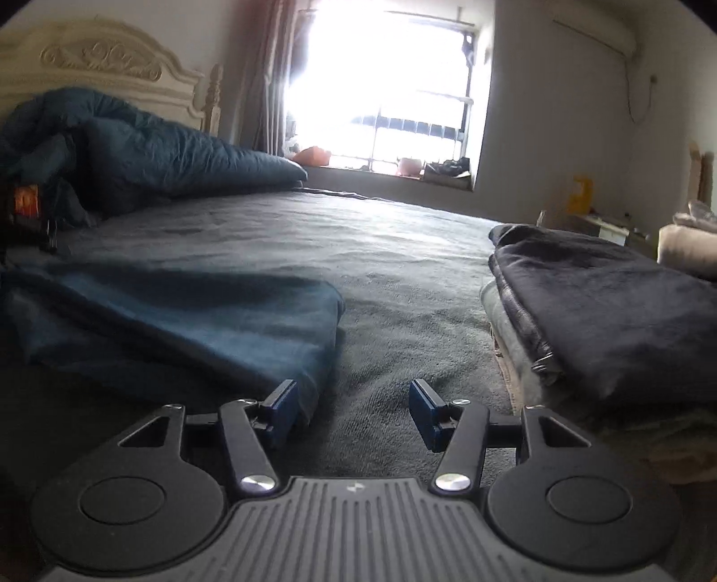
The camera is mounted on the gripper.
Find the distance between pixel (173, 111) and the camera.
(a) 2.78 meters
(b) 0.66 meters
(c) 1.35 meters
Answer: (c) 1.35 meters
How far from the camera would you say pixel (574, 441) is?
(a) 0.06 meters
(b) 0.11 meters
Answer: (a) 0.06 meters
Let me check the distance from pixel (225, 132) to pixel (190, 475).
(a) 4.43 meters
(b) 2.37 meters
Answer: (b) 2.37 meters
